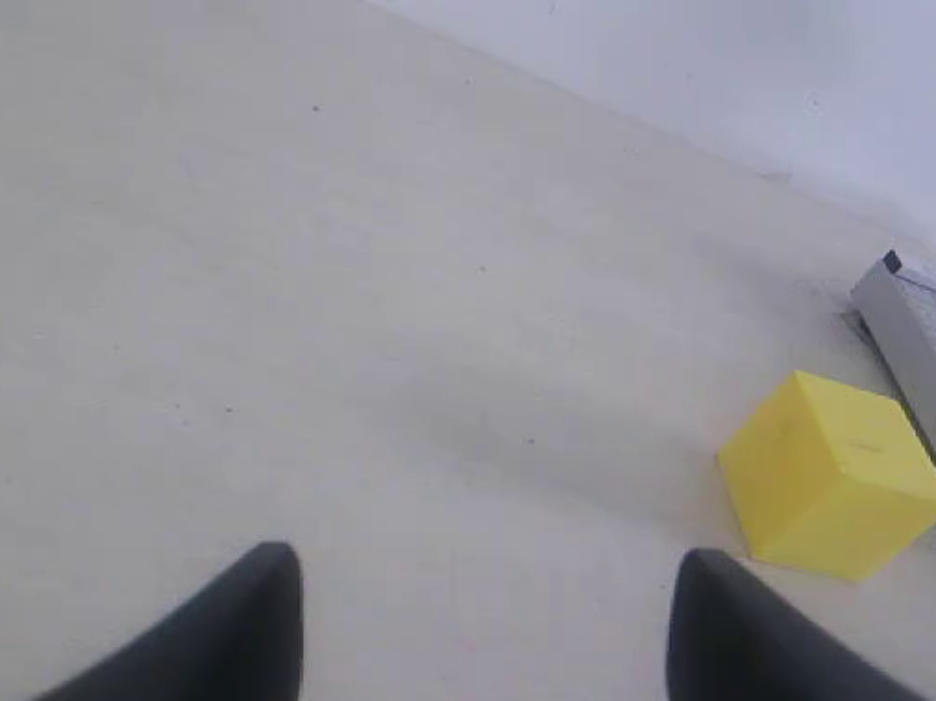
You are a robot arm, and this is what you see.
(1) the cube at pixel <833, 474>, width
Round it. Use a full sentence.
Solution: The breadth of the cube at pixel <833, 474> is about 0.09 m.
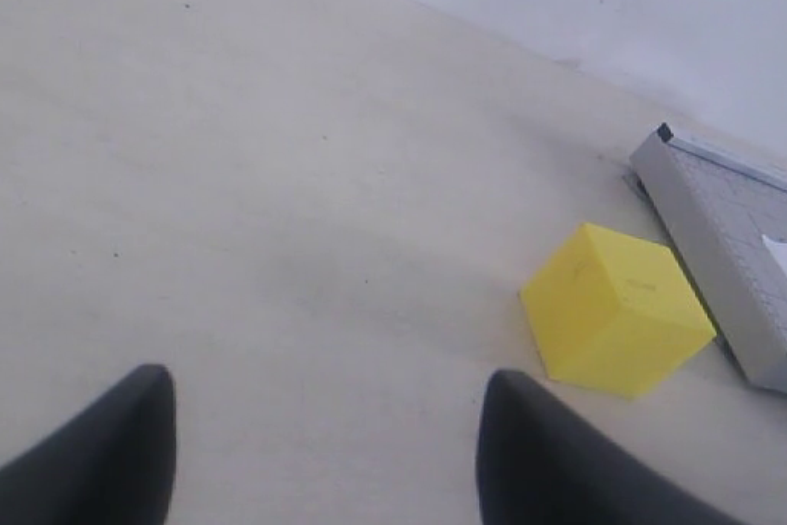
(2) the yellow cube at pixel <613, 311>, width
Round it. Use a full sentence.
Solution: The breadth of the yellow cube at pixel <613, 311> is about 0.09 m.
